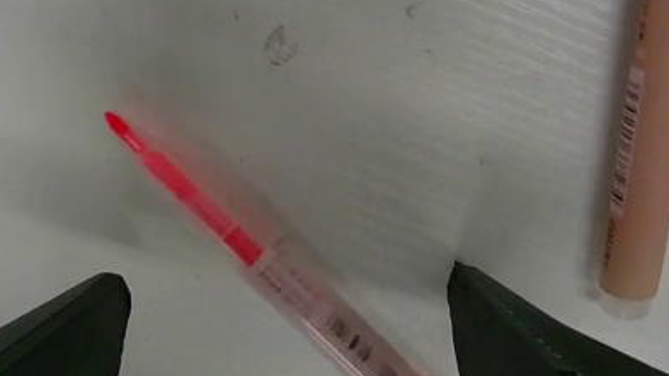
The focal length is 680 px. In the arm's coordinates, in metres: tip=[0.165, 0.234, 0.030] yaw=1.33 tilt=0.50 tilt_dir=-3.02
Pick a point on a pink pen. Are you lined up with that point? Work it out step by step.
Pink pen: pixel (280, 267)
Going straight down, the gripper lands at: (293, 269)
Error right in the image ≈ -0.003 m
Error up in the image ≈ 0.000 m
Image right, in the arm's axes = (cos(yaw), sin(yaw)) = (cos(1.33), sin(1.33)) = (0.238, 0.971)
Image up, in the arm's axes = (-sin(yaw), cos(yaw)) = (-0.971, 0.238)
Move = error right × image right + error up × image up = -0.003 × (0.238, 0.971) + 0.000 × (-0.971, 0.238) = (-0.001, -0.003) m
Target = tip + move = (0.165, 0.234) + (-0.001, -0.003) = (0.164, 0.231) m
Length of the move = √((-0.001)² + (-0.003)²) = 0.003 m
Lined up (within 0.02 m)? 0.003 < 0.02, so yes
